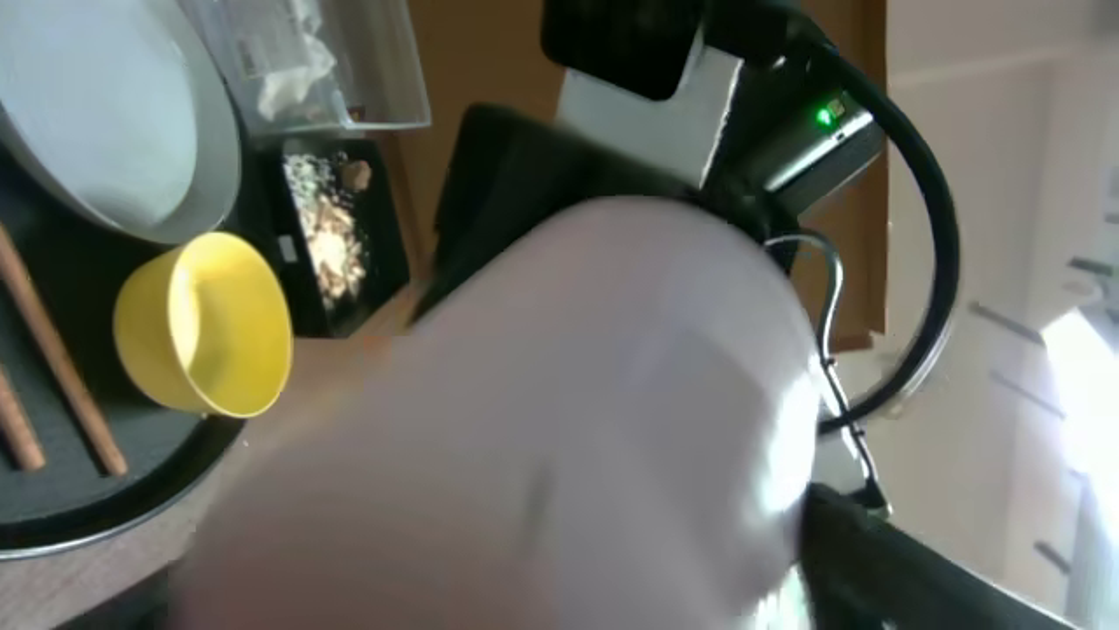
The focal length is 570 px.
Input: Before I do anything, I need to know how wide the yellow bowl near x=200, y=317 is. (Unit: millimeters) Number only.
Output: 115
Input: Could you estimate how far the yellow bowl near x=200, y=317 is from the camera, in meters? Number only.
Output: 0.395
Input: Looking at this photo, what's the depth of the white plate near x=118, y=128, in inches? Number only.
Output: 13.7
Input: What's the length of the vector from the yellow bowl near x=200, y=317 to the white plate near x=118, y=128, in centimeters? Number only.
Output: 12.8
